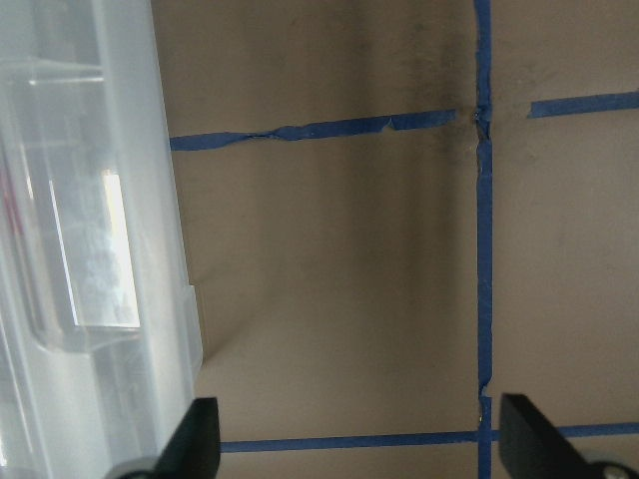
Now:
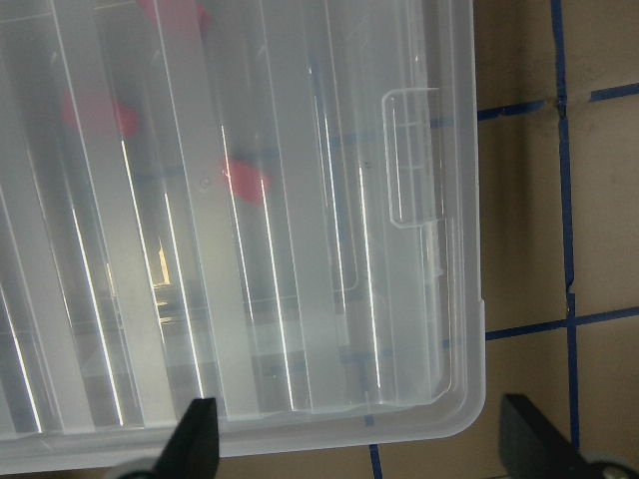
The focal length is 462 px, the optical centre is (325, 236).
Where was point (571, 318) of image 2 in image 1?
[485, 431]
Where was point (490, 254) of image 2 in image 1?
[367, 331]
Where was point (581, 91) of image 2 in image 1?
[516, 100]
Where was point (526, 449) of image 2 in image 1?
on the gripper
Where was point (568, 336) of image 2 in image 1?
[479, 455]
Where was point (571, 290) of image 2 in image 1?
[486, 393]
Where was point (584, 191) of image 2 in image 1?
[513, 253]
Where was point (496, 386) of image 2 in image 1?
out of view
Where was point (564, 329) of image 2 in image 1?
[474, 445]
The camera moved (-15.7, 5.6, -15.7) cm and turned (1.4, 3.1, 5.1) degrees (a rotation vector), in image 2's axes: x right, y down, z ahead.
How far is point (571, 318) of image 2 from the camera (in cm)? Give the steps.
Same point in image 1: (485, 431)
Lens distortion: small
Without the rotation = (485, 431) rotated by (-1.4, -3.1, -5.1) degrees = (476, 427)
Disparity in y = 427 - 318 = 109 px
Pixels from centre = 427 - 236 = 191 px
Depth = (focal length · move down - pixels from centre · move ahead) / disparity = (462 · 5.6 - 191 · (-15.7)) / 109 = (2587.2 - (-2998.7)) / 109 = 5585.9 / 109 = 51.2 cm
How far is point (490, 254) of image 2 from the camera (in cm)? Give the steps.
Same point in image 1: (367, 331)
Lens distortion: small
Without the rotation = (367, 331) rotated by (-1.4, -3.1, -5.1) degrees = (351, 339)
Disparity in x = 351 - 490 = -139 px
Pixels from centre = 351 - 325 = 26 px
Depth = (focal length · move right - pixels from centre · move ahead) / disparity = (462 · (-15.7) - 26 · (-15.7)) / (-139) = (-7253.4 - (-408.2)) / (-139) = -6845.2 / (-139) = 49.2 cm
